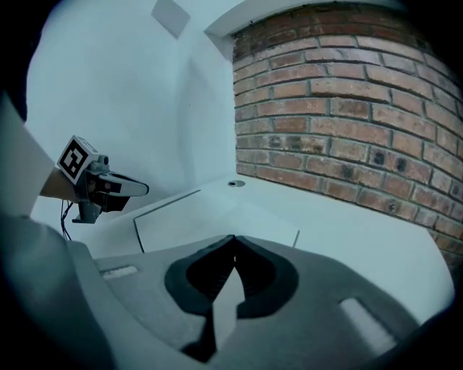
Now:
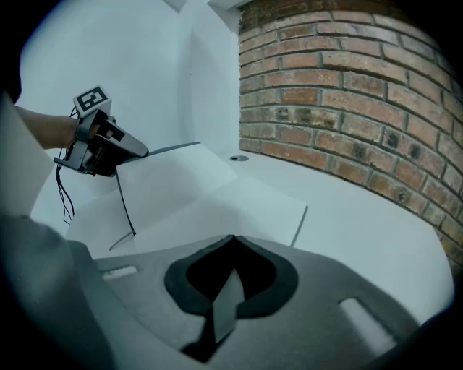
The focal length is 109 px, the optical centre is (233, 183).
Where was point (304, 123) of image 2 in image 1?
[295, 150]
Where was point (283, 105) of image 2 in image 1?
[275, 133]
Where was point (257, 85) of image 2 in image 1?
[251, 114]
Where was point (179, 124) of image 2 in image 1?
[179, 153]
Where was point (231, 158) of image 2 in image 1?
[229, 184]
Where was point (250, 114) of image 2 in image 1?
[245, 141]
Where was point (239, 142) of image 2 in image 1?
[236, 167]
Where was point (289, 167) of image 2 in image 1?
[283, 190]
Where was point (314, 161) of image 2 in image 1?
[305, 183]
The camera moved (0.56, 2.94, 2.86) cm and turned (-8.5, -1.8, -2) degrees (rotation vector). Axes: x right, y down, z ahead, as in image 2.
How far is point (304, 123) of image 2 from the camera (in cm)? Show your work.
Match in image 1: (295, 150)
Lens distortion: too large to triangulate
Depth ≈ 26.9 cm
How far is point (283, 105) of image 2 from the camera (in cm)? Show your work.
Match in image 1: (275, 133)
Lens distortion: too large to triangulate
Depth ≈ 28.8 cm
